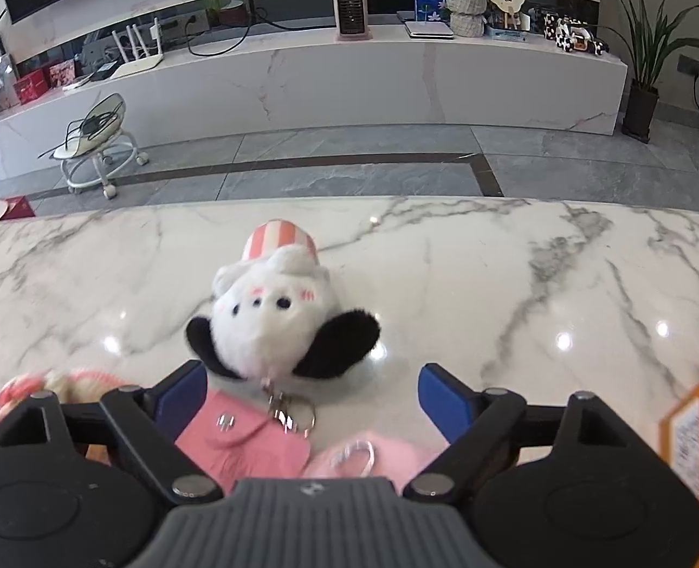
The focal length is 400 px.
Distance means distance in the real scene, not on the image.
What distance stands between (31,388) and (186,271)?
185 mm

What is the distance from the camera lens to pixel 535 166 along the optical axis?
1.13m

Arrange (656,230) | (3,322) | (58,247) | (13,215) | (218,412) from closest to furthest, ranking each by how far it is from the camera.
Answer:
(218,412), (3,322), (656,230), (58,247), (13,215)

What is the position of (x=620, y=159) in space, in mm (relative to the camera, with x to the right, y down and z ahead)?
(975, -427, 1163)

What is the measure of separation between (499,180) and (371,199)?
84.4cm

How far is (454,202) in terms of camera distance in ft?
1.21

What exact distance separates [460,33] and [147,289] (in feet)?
4.28

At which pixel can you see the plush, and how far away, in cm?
[276,324], 20.7 cm

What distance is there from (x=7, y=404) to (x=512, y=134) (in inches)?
57.20

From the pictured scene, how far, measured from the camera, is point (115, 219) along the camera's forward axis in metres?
0.39

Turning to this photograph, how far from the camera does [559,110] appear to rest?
4.011ft

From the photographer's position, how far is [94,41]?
3.992 ft

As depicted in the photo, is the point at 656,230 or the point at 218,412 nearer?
the point at 218,412

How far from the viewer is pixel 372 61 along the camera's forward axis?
3.739 feet

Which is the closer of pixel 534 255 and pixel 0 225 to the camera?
pixel 534 255

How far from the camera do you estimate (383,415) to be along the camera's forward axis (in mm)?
236

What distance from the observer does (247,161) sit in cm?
122.9

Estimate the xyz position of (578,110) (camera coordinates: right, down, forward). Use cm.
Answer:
(84.7, -61.6, 121.0)
